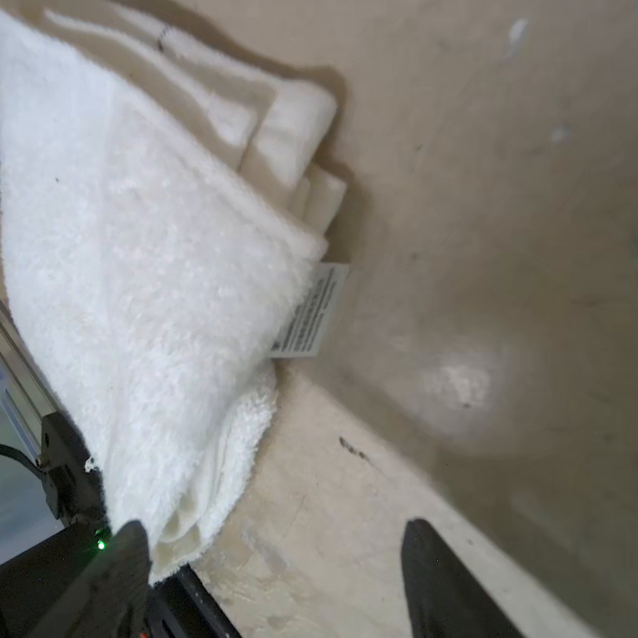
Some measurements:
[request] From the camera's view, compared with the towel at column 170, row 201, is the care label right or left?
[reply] right
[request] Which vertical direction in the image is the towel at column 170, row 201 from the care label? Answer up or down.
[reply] up
